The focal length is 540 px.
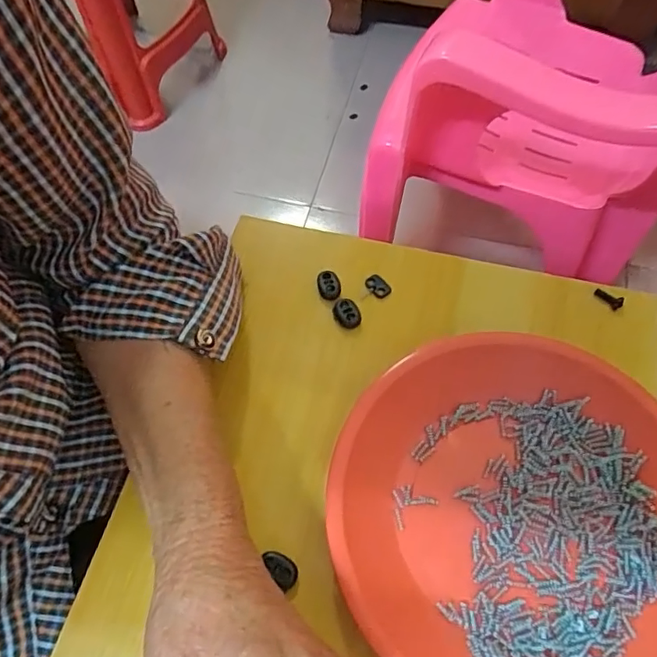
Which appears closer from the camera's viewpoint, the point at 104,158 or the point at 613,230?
the point at 104,158

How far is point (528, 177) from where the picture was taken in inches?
25.81

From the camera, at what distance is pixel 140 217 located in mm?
310

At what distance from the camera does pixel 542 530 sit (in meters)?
0.28

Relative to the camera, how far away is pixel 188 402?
0.876 ft

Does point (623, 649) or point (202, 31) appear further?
point (202, 31)

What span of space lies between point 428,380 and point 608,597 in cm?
14.0

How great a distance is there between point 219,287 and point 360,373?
0.325 feet

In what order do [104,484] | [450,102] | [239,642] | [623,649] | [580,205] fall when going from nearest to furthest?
[239,642] < [623,649] < [104,484] < [450,102] < [580,205]

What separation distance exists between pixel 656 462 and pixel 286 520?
202mm

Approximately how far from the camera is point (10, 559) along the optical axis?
11.27 inches

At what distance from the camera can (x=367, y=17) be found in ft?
3.79

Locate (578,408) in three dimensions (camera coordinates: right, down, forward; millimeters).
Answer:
(144, 46, 305)

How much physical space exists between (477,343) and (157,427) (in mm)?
182

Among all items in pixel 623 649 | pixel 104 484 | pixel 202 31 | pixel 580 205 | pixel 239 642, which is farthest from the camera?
pixel 202 31

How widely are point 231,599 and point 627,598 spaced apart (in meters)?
0.20

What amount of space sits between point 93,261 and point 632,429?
310 mm

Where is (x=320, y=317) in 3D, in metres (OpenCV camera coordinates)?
(-0.005, -0.007, 0.353)

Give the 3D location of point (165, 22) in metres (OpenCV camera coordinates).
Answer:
(-0.361, -0.677, 1.197)

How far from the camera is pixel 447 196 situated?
0.93 m

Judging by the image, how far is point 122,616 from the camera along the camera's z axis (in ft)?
0.91

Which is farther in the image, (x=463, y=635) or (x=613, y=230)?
(x=613, y=230)

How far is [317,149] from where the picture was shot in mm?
1513
